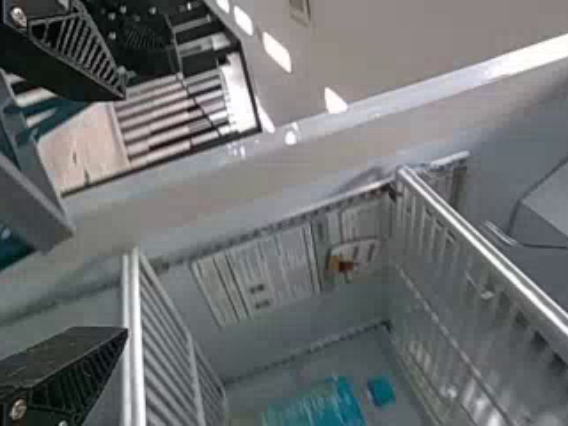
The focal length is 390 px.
1. Judge whether point (59, 146) lies more than 0.91 m away from the camera.
A: No
B: Yes
B
2. Estimate depth: point (476, 144).
A: 0.718 m
B: 0.444 m
B
3. I'd like to know how much farther point (448, 36) is than point (80, 215) from where the camera is.
A: 2.425 m
B: 3.996 m
A
4. How far is point (386, 370) from me, looking through this camera?
A: 0.392 m
B: 0.598 m
C: 0.257 m
D: 0.169 m
B
